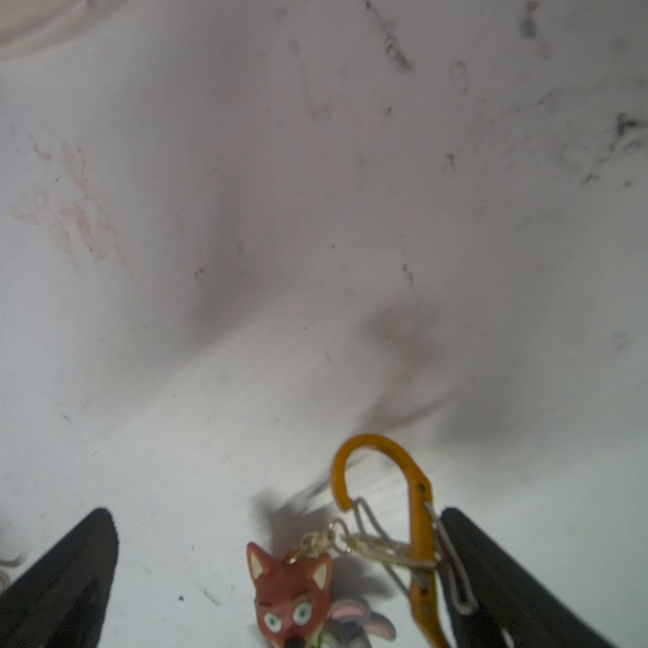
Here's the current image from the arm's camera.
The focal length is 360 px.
### My fingers need to get to the orange S-shaped carabiner. Left or right, up or down, forward or back, by how much each?
a: left 4.3 cm, down 1.3 cm, forward 0.8 cm b: right 4.3 cm, down 1.3 cm, forward 0.8 cm
b: right 4.3 cm, down 1.3 cm, forward 0.8 cm

### What translation of the gripper, in its own frame, lands the fingertips on the fox figurine decoration?
a: right 0.5 cm, up 3.2 cm, forward 0.6 cm b: right 0.5 cm, down 3.2 cm, forward 0.6 cm
b: right 0.5 cm, down 3.2 cm, forward 0.6 cm

